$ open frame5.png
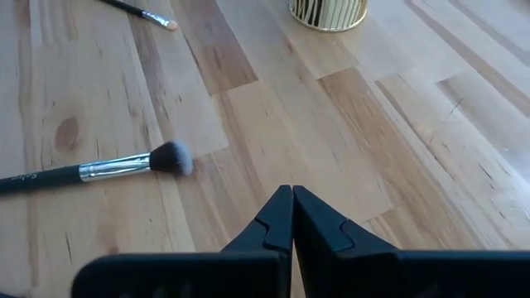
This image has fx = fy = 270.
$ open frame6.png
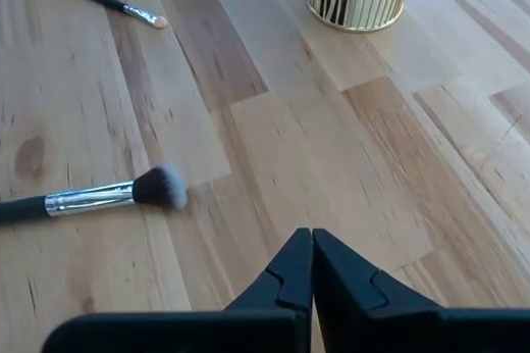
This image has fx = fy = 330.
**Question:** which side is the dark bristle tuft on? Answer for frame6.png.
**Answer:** left

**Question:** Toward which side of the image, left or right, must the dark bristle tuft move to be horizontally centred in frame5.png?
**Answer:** right

